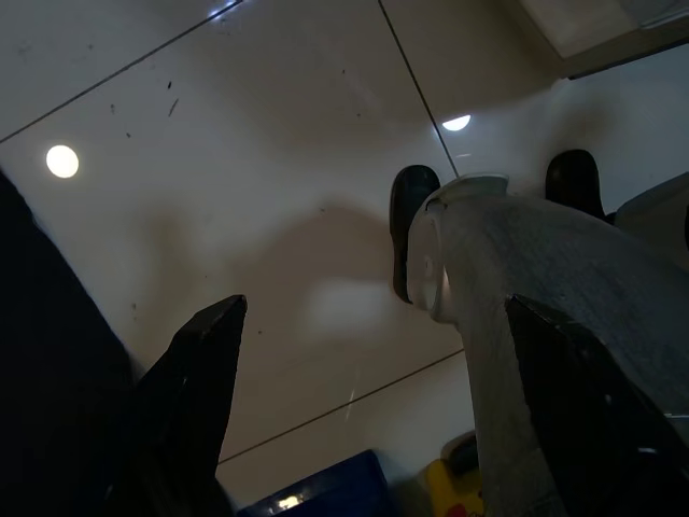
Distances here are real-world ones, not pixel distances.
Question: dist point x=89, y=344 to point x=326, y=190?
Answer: 38.5cm.

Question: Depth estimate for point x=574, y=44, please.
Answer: 41.6cm.

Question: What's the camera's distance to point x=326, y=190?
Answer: 57.9cm.

